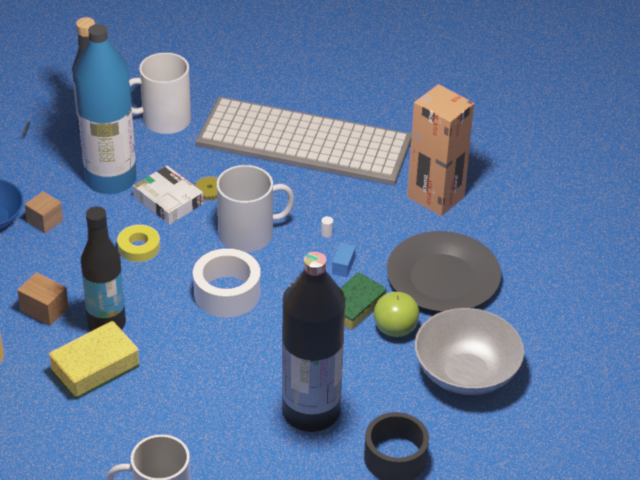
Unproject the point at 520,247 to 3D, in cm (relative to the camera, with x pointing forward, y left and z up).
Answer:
(273.1, -33.0, -1.2)

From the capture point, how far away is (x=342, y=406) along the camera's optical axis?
2475 mm

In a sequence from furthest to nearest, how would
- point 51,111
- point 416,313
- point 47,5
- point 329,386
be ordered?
point 47,5 > point 51,111 > point 416,313 > point 329,386

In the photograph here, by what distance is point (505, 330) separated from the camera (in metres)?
2.54

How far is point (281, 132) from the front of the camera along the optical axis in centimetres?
290.6

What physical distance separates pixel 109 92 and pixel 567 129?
83.3 centimetres

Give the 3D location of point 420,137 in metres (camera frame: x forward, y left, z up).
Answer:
(2.709, -0.164, 0.167)

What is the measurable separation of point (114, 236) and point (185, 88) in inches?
12.43

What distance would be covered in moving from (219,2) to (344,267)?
783mm

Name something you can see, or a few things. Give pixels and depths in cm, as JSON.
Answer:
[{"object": "cube", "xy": [44, 212], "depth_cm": 270.7}, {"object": "box", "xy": [168, 194], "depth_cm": 276.6}]

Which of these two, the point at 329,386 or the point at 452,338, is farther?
the point at 452,338

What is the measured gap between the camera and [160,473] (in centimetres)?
234.3

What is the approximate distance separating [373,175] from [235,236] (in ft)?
0.95

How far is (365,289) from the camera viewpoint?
2.62 metres

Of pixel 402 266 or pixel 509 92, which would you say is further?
pixel 509 92

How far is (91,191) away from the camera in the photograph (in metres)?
2.81

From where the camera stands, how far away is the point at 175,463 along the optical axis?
2.32m

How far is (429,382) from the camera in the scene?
8.245 ft
